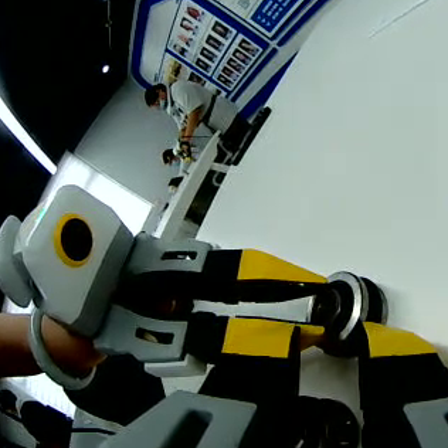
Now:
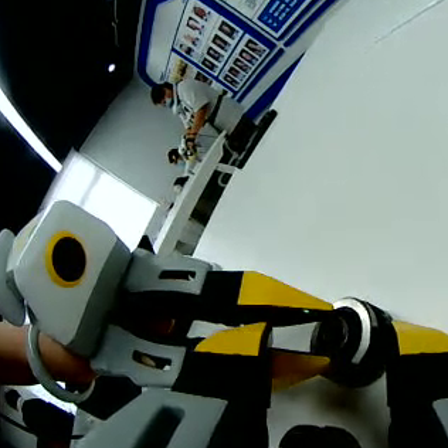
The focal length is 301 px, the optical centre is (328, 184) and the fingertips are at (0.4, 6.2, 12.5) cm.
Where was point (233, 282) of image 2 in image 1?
[233, 260]
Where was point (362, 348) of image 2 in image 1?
[351, 321]
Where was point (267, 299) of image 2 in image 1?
[265, 274]
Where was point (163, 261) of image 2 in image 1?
[165, 244]
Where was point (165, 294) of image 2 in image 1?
[167, 273]
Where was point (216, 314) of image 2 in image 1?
[217, 291]
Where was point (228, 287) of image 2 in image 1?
[229, 264]
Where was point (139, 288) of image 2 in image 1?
[143, 269]
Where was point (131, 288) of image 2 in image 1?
[134, 270]
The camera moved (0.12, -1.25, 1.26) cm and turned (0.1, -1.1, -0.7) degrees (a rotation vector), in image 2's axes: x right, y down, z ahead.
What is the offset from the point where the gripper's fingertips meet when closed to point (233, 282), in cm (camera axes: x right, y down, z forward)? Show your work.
Match in image 1: (233, 260)
Lens distortion: too large to triangulate
Estimated depth ≈ 14.2 cm
Right of the camera ≈ -4.9 cm
Down from the camera ≈ 5.0 cm
From the fingertips = (right, down, depth) − fingertips = (-4.9, 5.0, 14.2) − (0.4, 6.2, 12.5) = (-5.3, -1.2, 1.7) cm
Would the fingertips close on that exact spot? no
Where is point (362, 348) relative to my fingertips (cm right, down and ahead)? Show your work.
Match in image 1: (351, 321)
Lens distortion: too large to triangulate
Estimated depth ≈ 11.2 cm
Right of the camera ≈ 1.4 cm
Down from the camera ≈ 6.9 cm
From the fingertips = (right, down, depth) − fingertips = (1.4, 6.9, 11.2) − (0.4, 6.2, 12.5) = (1.0, 0.7, -1.3) cm
Would the fingertips close on that exact spot? yes
